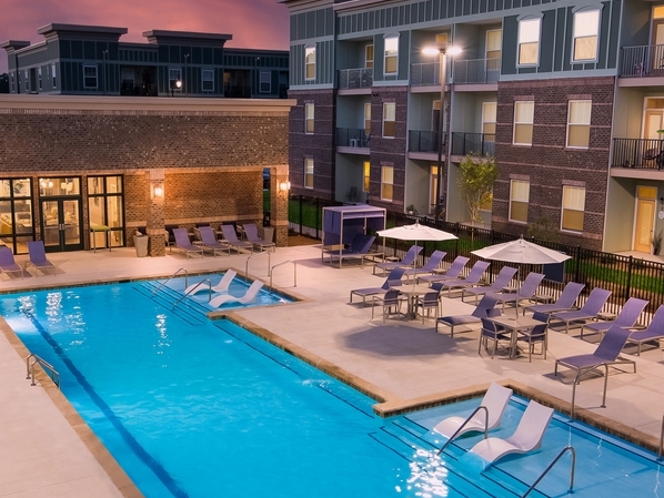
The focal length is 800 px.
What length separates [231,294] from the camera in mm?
23028

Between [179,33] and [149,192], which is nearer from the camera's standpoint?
[149,192]

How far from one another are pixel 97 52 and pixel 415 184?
30.1m

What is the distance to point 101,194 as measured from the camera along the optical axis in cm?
2899

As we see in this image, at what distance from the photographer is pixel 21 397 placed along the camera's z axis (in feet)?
44.1

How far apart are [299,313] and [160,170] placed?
35.4ft

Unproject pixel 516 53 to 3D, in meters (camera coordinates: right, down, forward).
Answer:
(6.81, -7.21, 30.31)

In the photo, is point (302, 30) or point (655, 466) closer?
point (655, 466)

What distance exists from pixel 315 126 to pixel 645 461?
33135mm

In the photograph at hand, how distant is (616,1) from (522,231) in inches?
338

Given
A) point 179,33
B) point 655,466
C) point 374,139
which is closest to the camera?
point 655,466

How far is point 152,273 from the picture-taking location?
25.0m

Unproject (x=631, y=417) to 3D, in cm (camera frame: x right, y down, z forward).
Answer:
(496, 281, 1342)

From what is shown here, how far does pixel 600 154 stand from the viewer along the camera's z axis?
89.2 ft

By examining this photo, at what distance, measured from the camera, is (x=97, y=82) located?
56442 mm

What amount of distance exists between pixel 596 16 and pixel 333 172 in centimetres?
1777

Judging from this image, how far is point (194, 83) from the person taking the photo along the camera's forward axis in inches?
2409

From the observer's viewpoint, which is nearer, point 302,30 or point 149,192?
point 149,192

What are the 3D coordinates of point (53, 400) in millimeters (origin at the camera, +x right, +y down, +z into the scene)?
(-4732, 2586, 13249)

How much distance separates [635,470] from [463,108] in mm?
24892

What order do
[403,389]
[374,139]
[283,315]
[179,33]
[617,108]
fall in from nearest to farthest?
1. [403,389]
2. [283,315]
3. [617,108]
4. [374,139]
5. [179,33]

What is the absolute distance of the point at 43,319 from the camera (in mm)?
19965

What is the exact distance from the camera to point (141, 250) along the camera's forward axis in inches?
1102
